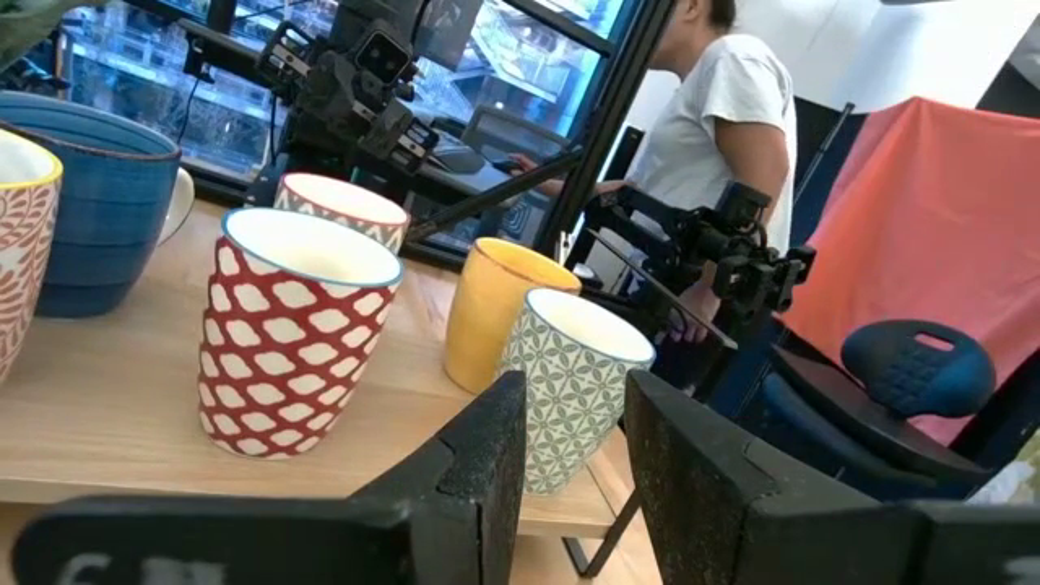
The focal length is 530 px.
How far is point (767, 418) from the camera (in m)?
1.722
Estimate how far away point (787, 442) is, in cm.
166.2
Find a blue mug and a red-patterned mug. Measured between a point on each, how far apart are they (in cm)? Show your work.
Blue mug: at (127, 189), depth ≈ 27.3 cm
Red-patterned mug: at (301, 293), depth ≈ 21.5 cm
Difference in the image plane ≈ 12.9 cm
Depth difference = 27.3 - 21.5 = 5.8 cm
Total distance = √(difference in the image plane² + depth difference²) = √(12.9² + 5.8²) = 14.1 cm
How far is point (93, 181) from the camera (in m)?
0.261
